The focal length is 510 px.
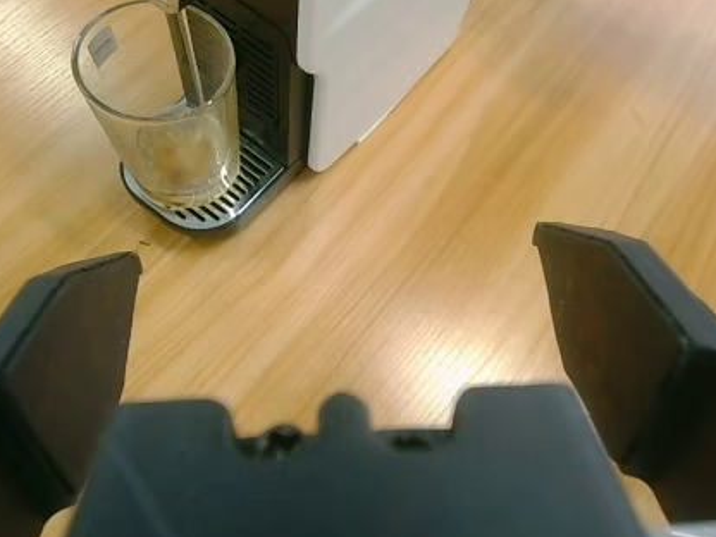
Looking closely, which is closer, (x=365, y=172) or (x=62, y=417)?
(x=62, y=417)

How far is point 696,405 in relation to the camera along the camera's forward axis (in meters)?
0.08

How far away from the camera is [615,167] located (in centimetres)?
39.7

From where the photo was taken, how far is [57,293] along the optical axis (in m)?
0.09

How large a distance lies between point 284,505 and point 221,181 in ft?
0.88

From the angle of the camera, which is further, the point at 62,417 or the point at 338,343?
the point at 338,343

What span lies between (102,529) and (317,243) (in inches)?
11.47

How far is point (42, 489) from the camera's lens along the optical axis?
0.08 m

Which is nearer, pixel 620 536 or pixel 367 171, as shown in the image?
pixel 620 536

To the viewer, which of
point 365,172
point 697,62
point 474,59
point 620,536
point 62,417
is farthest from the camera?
point 697,62

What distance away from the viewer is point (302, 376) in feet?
0.97

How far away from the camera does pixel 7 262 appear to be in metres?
0.29

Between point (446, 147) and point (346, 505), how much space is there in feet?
1.17

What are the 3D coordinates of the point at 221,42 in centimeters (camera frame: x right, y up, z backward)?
(-6.6, 10.9, -24.8)

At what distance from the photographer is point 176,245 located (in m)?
0.32

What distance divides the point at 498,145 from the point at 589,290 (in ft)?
1.01

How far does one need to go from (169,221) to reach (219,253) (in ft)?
0.12

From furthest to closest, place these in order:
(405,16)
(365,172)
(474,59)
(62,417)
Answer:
(474,59) → (365,172) → (405,16) → (62,417)

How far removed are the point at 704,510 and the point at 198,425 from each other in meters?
0.07

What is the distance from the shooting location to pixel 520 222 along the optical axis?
1.195 feet

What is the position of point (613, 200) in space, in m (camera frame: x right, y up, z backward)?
(0.185, 0.049, -0.384)

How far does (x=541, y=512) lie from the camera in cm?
4.6

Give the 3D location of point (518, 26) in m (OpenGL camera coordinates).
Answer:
(0.133, 0.200, -0.442)
